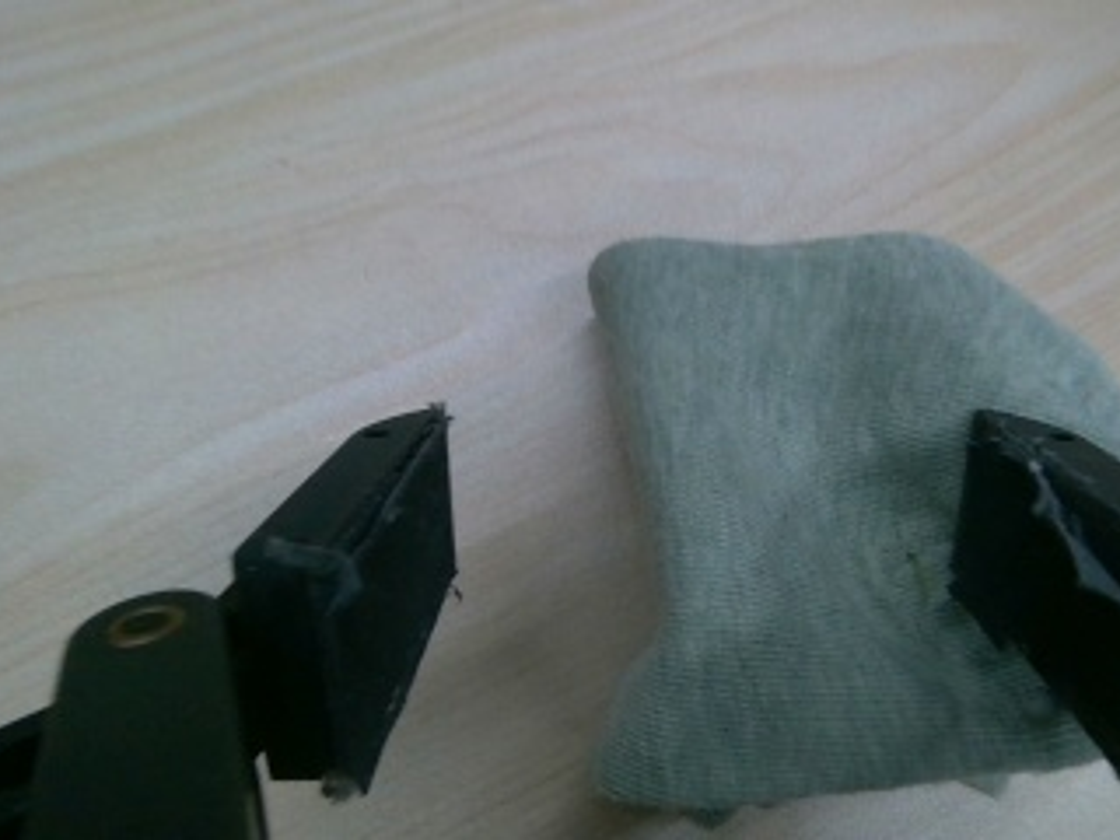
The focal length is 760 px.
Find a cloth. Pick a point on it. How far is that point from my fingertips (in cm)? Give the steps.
Where the fingertips would meet: pixel (709, 470), depth ≈ 11.4 cm
Cloth: pixel (810, 358), depth ≈ 11.5 cm
Forward = object depth - fingertip depth = 11.5 - 11.4 = 0.1 cm
Right of the fingertips ≈ 1.5 cm
Down from the fingertips ≈ -1.7 cm
Straight-line distance = sqrt(forward^2 + right^2 + down^2) = sqrt(0.1^2 + 1.5^2 + (-1.7)^2) = 2.3 cm
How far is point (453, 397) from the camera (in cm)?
13.1
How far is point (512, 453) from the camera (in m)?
0.129
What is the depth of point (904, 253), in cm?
11.5
